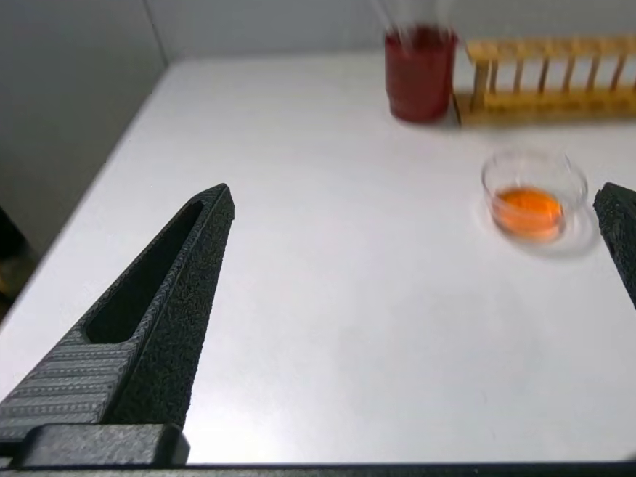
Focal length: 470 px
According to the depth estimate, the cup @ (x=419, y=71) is 19.5 inches from the camera.
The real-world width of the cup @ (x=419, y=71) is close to 2.8 inches.
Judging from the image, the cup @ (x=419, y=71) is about 4.4 inches long.
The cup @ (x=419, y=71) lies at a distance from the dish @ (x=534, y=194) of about 7.0 inches.
